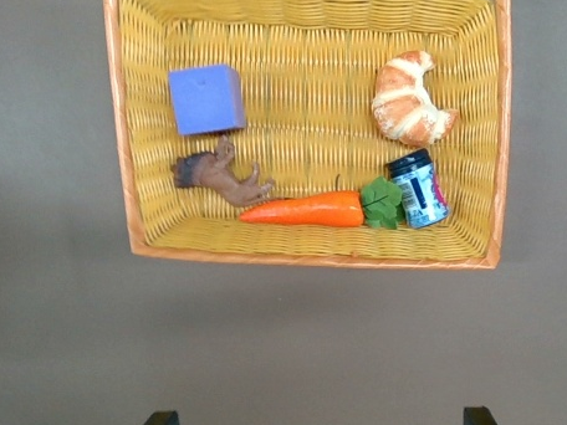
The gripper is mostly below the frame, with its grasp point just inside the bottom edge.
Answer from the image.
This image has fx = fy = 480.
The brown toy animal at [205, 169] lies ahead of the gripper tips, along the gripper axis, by 37.2 cm.
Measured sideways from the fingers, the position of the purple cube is 13.5 cm left.
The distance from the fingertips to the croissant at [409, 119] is 38.3 cm.
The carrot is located 37.3 cm from the end effector's fingertips.
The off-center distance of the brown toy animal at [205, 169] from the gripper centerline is 14.8 cm left.
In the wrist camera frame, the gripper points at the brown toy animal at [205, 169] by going up.
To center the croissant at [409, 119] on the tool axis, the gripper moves 6.9 cm right and 14.4 cm up.
